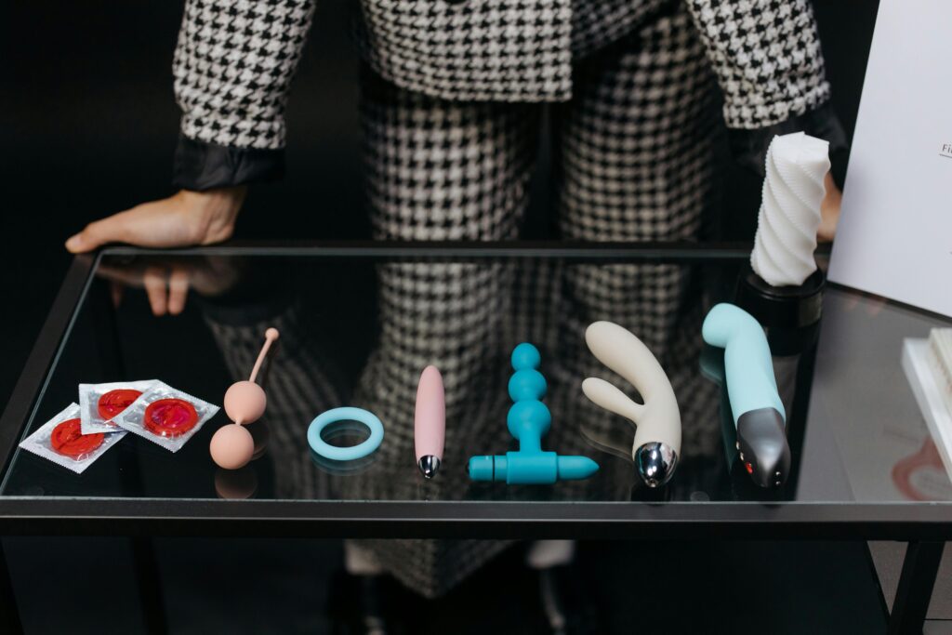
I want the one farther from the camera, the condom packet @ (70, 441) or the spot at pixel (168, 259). the spot at pixel (168, 259)
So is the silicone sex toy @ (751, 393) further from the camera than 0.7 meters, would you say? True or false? true
